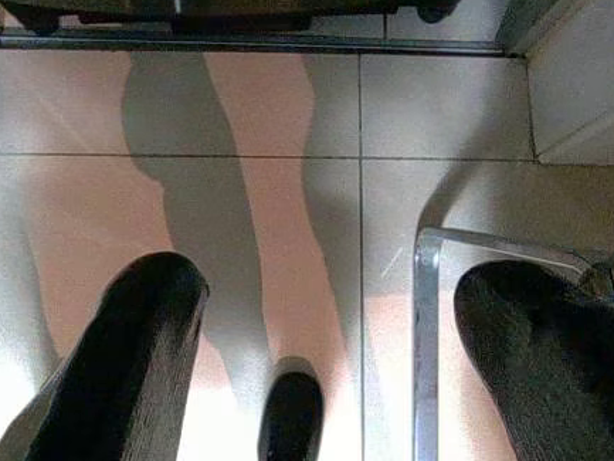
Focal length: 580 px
**Question:** Based on this photo, what's the distance between pixel (238, 267) and the thin metal leg at (424, 383)?
a) 4.8 inches
b) 10.2 inches
**Answer:** b

**Question:** Based on this photo, what's the distance between pixel (372, 91) and pixel (92, 168)?
a) 25.0 inches
b) 13.6 inches
**Answer:** b

**Question:** Based on this photo, what's the distance between pixel (489, 138) and pixel (386, 414)?
a) 27.0 inches
b) 9.8 inches
c) 19.3 inches
d) 13.8 inches
**Answer:** d

**Question:** Based on this photo, what's the distance between pixel (607, 107) and pixel (532, 94)?
a) 29.3 inches
b) 6.5 inches
c) 13.8 inches
d) 3.0 inches
**Answer:** b

**Question:** How far does the thin metal leg at (424, 383) lie from the point of view of this shot?
a) 87.3 inches
b) 26.5 inches
c) 14.6 inches
d) 48.1 inches
**Answer:** b

